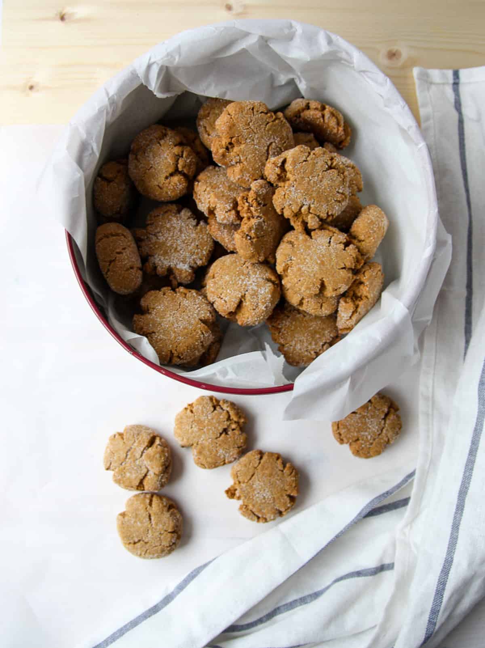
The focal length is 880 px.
- I'd like to know the width of the sugar-coated cookie at column 263, row 486.
- 0.048 meters
- Tell me how far into the scene the red rim of tin sits, measured from the camera.
- 0.524 meters
- how wide the crumpled wax paper is?
- 0.251 meters
- Give the depth of the round cookie at column 179, row 327 relative to the camera.
- 0.554 meters
- width of the round cookie at column 179, row 327?
- 0.048 meters
